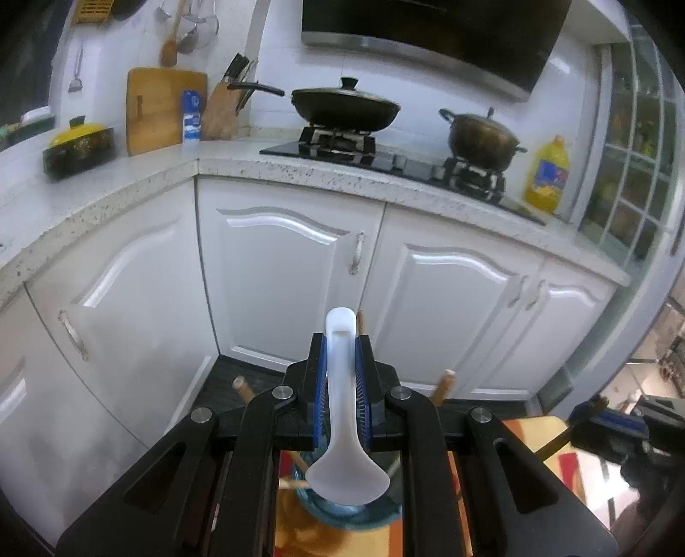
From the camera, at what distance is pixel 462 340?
71.0cm

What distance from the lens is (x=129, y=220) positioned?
0.35 metres

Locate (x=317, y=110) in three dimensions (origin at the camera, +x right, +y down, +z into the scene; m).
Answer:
(-0.057, -0.453, 0.600)

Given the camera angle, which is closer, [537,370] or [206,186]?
[206,186]

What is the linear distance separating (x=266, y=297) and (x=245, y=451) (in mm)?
677

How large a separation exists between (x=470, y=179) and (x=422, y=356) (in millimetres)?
572

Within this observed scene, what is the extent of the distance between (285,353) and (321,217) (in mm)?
489

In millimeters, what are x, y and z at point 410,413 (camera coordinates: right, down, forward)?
(21, 40, 70)

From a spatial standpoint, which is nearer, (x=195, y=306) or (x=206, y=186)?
(x=206, y=186)

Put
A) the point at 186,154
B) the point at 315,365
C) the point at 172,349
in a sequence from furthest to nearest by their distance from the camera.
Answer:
the point at 172,349
the point at 186,154
the point at 315,365

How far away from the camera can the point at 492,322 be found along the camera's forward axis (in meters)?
0.66

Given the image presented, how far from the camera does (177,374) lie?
24.21 inches

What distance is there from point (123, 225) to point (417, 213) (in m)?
0.57

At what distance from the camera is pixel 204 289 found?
0.72 metres

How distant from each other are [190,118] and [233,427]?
95.2 centimetres

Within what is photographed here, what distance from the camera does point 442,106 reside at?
32.60 inches

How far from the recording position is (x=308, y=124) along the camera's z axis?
3.091 ft

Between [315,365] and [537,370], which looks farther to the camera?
[537,370]

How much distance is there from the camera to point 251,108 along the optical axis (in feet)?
2.97

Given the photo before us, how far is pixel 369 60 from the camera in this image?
0.76 meters

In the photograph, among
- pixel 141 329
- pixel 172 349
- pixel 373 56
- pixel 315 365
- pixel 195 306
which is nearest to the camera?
pixel 315 365

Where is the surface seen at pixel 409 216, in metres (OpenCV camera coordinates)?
(0.149, -0.136, 0.533)

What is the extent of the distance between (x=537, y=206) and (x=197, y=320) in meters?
1.35
